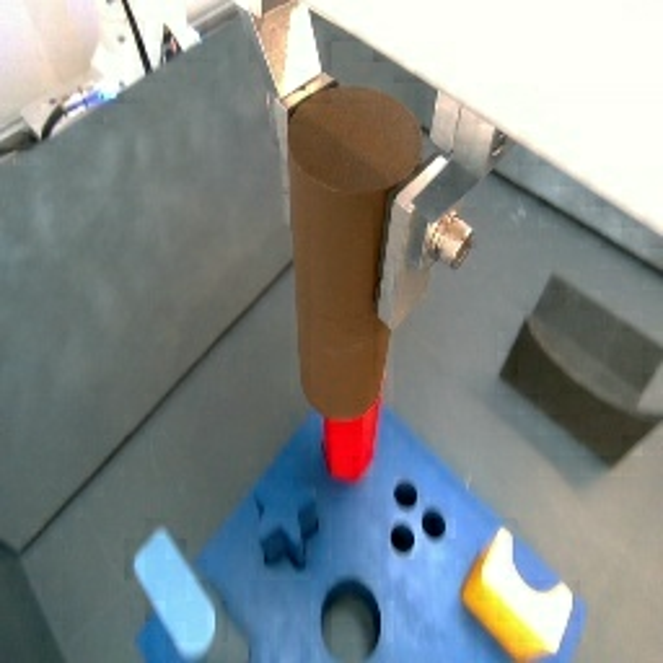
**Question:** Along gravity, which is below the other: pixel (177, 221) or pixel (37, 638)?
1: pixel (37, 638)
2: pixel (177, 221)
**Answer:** 1

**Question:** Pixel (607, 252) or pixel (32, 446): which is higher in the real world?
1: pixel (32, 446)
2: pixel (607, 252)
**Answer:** 1

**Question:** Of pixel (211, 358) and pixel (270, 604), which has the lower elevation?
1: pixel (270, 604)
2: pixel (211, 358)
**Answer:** 2

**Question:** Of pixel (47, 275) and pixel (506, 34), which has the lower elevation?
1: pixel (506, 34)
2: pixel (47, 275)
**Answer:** 2

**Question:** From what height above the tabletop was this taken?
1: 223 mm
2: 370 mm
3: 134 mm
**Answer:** 2

